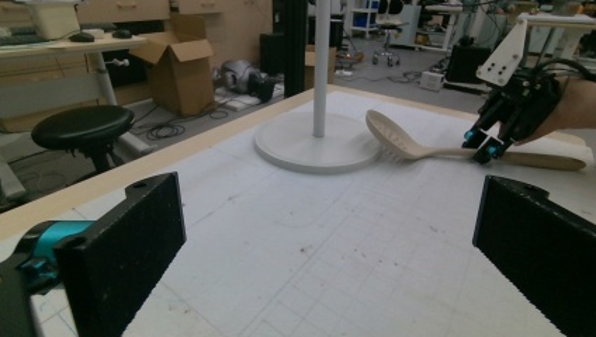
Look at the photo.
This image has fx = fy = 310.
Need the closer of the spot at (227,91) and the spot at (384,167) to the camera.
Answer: spot at (384,167)
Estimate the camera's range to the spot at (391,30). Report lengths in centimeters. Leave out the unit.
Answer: 385.7
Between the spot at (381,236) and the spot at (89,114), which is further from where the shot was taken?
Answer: spot at (89,114)
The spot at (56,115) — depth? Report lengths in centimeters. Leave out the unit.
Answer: 109.3
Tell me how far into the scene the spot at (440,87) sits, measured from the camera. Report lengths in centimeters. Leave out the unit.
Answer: 291.5
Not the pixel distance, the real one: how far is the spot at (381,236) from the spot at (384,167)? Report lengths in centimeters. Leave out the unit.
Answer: 14.6
